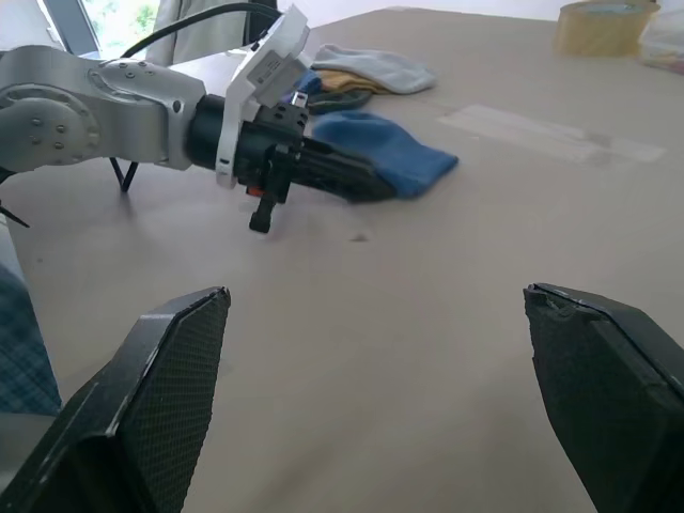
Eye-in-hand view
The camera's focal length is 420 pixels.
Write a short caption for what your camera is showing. A robot arm reaches toward a blue piece of fabric on a table, seen from between a gripper's black fingers.
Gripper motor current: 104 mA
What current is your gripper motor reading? My gripper motor current reads 104 mA.
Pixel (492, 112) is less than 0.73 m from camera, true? yes
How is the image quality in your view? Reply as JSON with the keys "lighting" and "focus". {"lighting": "daylight, bright near the window", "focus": "slightly soft"}
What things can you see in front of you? I can see a robot arm with a black gripper, some folded fabric items including a blue one, a roll of tape and a pale tabletop, with two black gripper fingers at the edges of my view.
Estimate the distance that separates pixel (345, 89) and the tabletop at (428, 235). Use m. I'd say 0.272 m.
